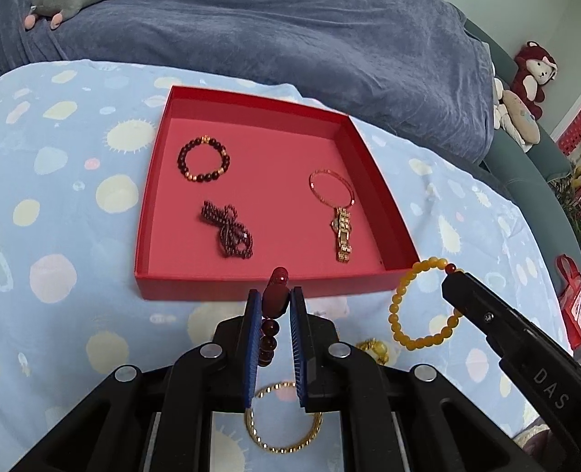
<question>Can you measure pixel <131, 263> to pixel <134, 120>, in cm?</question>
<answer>~20.1 cm</answer>
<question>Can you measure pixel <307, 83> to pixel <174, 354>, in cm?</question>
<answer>~84.7 cm</answer>
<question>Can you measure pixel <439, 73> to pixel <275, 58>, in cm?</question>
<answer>~84.6 cm</answer>
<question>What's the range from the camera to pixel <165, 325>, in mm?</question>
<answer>~188 mm</answer>
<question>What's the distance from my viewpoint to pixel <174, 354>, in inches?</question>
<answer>~7.0 in</answer>
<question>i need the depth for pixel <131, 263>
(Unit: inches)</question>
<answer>~8.0 in</answer>
